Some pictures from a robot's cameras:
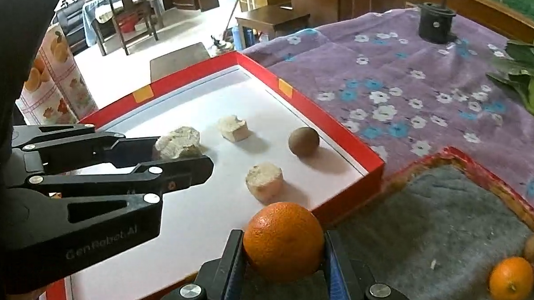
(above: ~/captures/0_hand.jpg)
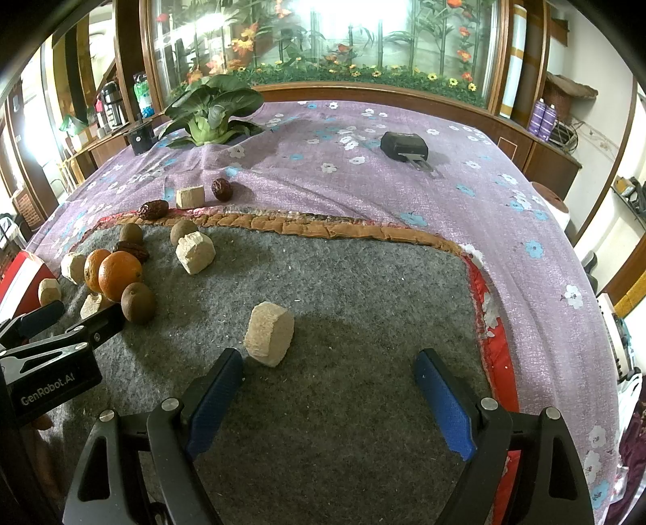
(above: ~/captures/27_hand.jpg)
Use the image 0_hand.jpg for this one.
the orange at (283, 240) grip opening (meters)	0.032
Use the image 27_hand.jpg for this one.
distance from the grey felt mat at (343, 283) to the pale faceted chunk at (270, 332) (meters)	0.054
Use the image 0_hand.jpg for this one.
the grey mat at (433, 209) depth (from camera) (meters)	0.180
